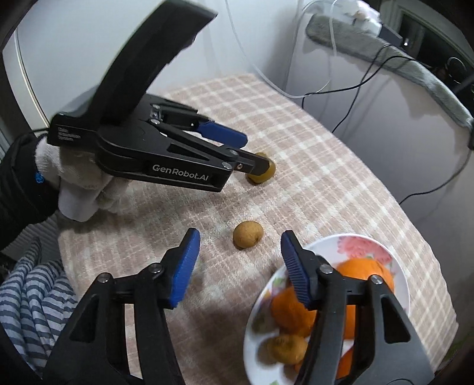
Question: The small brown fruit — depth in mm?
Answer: around 153 millimetres

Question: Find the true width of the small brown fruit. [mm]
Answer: around 28 millimetres

